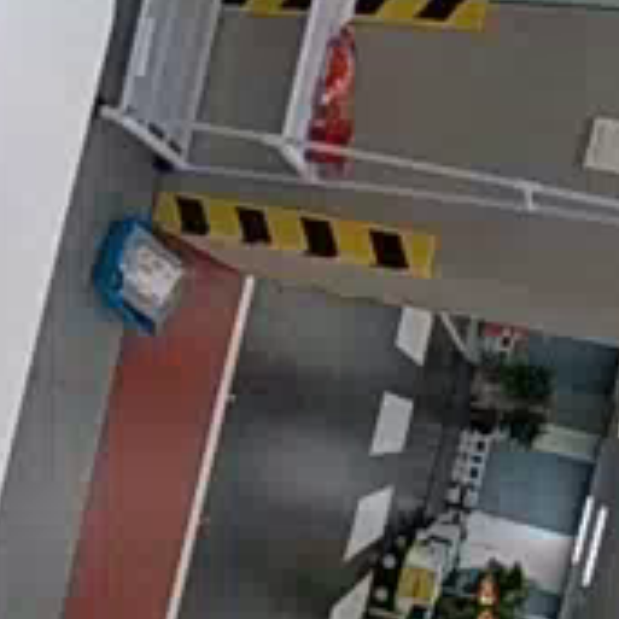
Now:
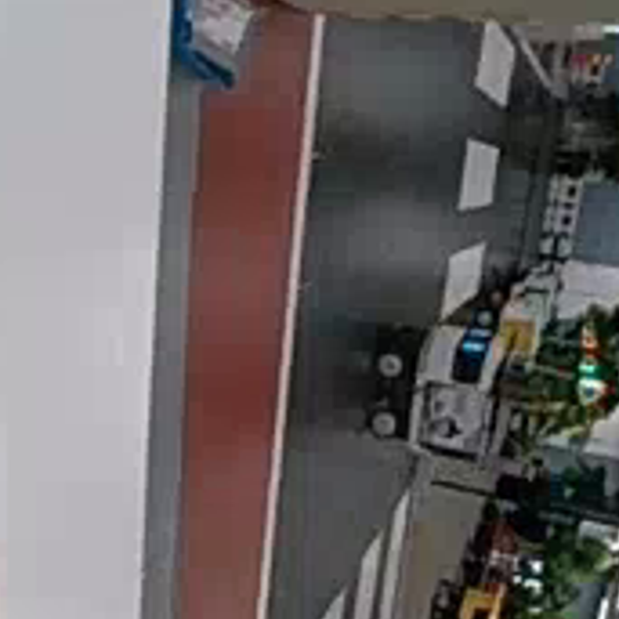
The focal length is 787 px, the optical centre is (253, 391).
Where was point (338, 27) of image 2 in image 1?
[267, 288]
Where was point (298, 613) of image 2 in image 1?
out of view
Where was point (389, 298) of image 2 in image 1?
[293, 535]
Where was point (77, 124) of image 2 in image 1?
out of view
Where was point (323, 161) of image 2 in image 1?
[239, 402]
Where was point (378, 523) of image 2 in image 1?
out of view
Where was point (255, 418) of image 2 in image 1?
out of view
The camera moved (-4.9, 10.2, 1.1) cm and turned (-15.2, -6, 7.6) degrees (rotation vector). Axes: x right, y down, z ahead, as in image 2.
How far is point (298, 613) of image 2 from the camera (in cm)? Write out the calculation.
In image 1: out of view, so can't triangulate
Depth ≈ 429.4 cm
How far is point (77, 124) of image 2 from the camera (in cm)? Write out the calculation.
In image 1: out of view, so can't triangulate
Depth ≈ 42.0 cm
